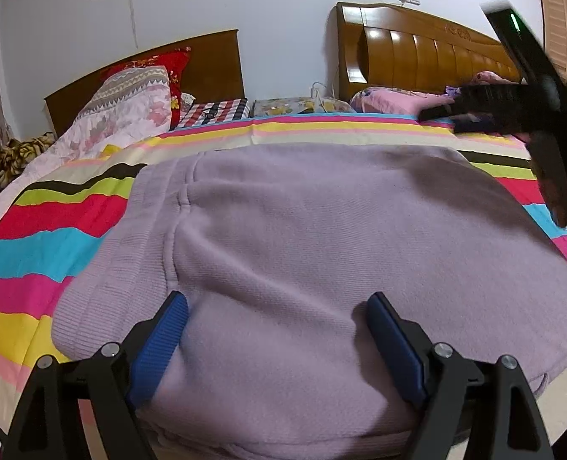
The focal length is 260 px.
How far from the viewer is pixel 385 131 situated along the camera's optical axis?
0.40 m

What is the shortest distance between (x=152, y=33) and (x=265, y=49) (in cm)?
73.0

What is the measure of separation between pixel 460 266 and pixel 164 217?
16.6 centimetres

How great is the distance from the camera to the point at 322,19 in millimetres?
1201

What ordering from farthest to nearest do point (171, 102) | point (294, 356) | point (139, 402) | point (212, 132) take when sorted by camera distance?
1. point (171, 102)
2. point (212, 132)
3. point (294, 356)
4. point (139, 402)

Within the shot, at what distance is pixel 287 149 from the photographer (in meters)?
0.19

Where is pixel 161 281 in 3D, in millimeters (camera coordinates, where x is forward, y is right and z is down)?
(114, -58, 24)

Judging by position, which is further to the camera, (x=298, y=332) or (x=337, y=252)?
(x=337, y=252)

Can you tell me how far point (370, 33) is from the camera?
1.15 m

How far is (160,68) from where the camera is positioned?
101.1cm

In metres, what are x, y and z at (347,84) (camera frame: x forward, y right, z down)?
(1.352, 0.386, -0.863)

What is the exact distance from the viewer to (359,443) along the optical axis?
0.185 feet

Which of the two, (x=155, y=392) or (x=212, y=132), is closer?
(x=155, y=392)

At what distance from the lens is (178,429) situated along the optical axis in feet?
0.21

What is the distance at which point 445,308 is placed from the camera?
9.5 centimetres

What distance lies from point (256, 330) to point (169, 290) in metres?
0.05

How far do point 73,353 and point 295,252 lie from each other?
0.361 ft
